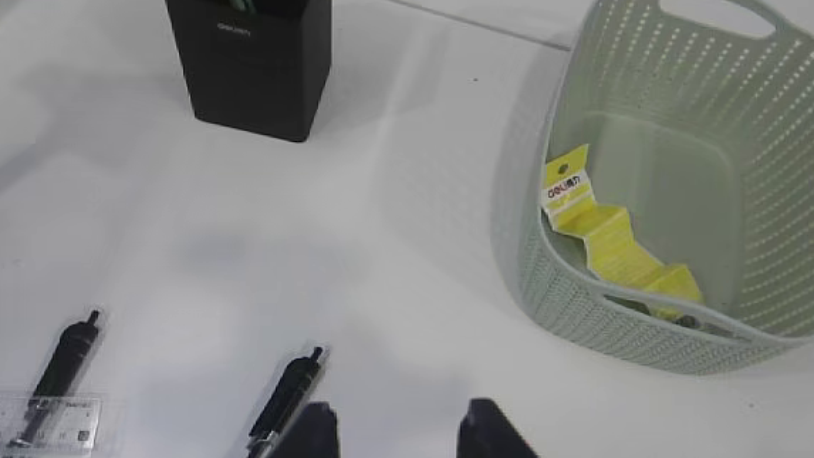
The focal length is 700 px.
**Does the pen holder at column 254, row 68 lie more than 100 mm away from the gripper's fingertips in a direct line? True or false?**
true

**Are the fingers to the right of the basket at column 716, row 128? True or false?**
false

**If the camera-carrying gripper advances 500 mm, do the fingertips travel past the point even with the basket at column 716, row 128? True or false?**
true

